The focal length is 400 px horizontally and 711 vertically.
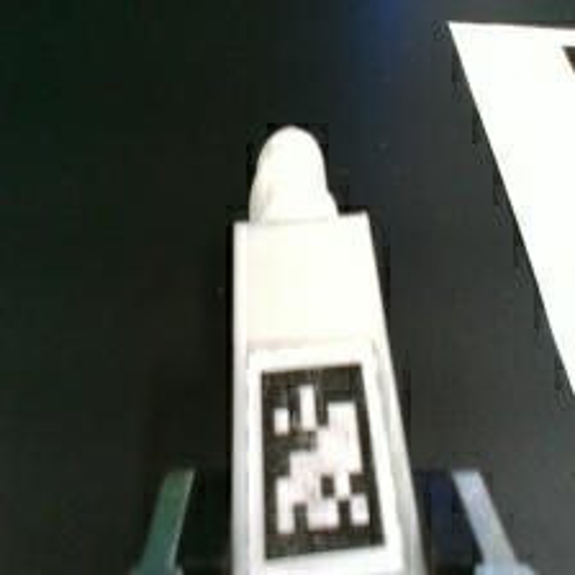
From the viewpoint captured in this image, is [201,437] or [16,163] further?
[16,163]

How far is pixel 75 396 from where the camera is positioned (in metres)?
0.105

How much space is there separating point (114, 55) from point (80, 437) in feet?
0.324

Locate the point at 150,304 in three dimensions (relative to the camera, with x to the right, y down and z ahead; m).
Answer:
(-0.041, 0.003, 0.118)

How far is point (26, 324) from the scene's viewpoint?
11.2 centimetres

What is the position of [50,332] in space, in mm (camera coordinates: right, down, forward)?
(-66, 8, 112)

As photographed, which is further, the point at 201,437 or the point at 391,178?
the point at 391,178

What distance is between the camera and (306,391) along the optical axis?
0.213ft

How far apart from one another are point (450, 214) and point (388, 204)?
22 millimetres

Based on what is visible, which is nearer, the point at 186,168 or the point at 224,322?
the point at 224,322

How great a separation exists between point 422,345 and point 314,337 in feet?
0.196

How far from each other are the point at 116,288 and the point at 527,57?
182 mm

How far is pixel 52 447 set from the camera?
99 mm

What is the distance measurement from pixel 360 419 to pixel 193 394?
5.8 cm

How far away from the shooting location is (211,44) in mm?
172

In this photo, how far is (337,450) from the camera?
61 mm

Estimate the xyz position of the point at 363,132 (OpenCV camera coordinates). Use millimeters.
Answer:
(28, -33, 156)

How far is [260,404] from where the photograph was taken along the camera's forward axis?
2.52 inches

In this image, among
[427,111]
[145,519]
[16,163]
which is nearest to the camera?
[145,519]

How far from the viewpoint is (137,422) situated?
4.07 inches

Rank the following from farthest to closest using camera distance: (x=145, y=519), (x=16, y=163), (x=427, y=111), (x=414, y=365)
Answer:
(x=427, y=111) > (x=16, y=163) > (x=414, y=365) > (x=145, y=519)

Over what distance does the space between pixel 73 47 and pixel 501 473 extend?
174 millimetres

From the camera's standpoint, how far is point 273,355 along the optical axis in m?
0.069
